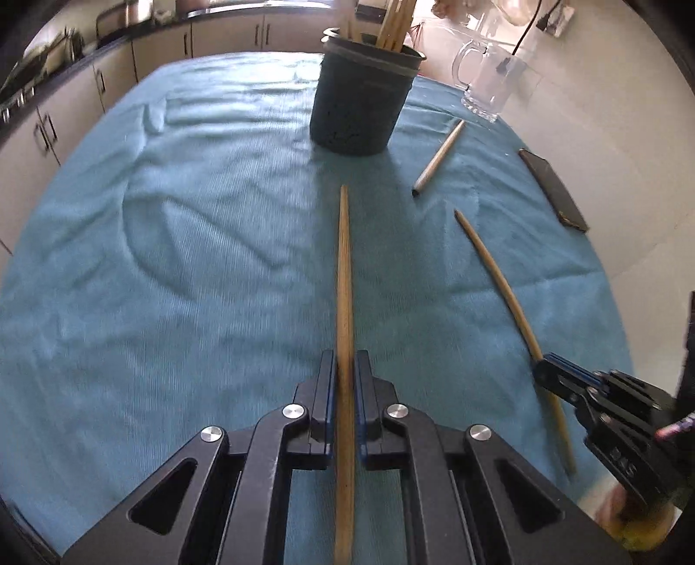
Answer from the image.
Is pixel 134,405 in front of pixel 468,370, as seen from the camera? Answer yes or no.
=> yes
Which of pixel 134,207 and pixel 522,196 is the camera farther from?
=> Pixel 522,196 is the more distant one.
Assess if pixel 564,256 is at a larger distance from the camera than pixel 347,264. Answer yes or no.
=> yes
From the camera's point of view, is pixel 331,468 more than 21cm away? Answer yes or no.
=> no
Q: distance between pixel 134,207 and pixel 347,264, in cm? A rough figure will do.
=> Estimated: 16cm.
